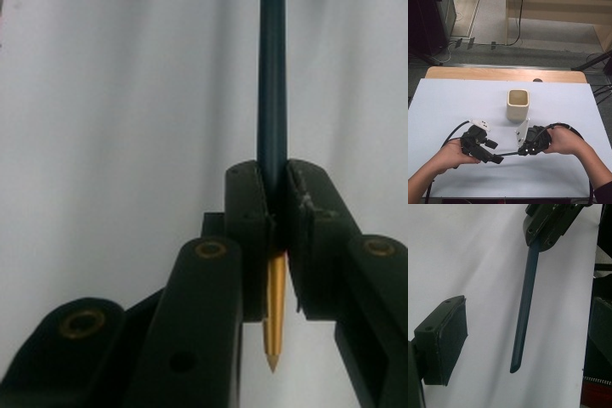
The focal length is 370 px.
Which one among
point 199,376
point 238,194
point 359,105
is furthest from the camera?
point 359,105

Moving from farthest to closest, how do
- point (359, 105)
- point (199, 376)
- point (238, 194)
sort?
1. point (359, 105)
2. point (238, 194)
3. point (199, 376)

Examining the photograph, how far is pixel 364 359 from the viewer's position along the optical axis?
0.064 meters

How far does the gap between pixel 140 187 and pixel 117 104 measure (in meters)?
0.038

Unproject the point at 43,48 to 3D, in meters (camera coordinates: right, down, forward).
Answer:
(-0.070, -0.068, 0.170)

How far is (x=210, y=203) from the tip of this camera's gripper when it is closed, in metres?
0.053

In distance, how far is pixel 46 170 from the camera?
16.8 cm

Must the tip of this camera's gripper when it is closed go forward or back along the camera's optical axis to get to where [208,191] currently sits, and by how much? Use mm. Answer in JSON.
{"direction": "forward", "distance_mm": 49}

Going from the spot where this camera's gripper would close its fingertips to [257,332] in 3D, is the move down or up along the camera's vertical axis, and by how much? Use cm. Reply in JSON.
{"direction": "down", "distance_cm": 4.8}

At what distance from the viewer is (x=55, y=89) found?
16.9 centimetres

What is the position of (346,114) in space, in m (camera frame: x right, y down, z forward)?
(0.062, -0.039, 0.154)

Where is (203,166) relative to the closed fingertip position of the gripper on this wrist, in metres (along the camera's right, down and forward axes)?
(-0.022, -0.023, 0.050)

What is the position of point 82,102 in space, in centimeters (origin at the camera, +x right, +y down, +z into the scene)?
(-5.2, -4.4, 16.7)

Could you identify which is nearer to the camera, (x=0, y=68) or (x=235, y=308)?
(x=235, y=308)

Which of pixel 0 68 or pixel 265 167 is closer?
pixel 265 167

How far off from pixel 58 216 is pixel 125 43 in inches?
3.18

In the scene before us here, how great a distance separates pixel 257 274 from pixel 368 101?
113mm

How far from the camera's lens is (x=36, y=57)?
17.0 centimetres

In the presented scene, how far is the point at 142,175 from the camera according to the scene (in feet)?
0.536

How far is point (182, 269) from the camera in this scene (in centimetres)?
6.8

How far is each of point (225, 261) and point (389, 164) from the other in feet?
0.380

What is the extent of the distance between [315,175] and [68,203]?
116mm

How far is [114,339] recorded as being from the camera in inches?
2.23

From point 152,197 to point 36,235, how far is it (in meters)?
0.052

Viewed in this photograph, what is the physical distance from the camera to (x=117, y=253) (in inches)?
6.43

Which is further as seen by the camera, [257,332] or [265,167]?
[257,332]

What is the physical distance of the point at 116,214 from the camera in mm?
164
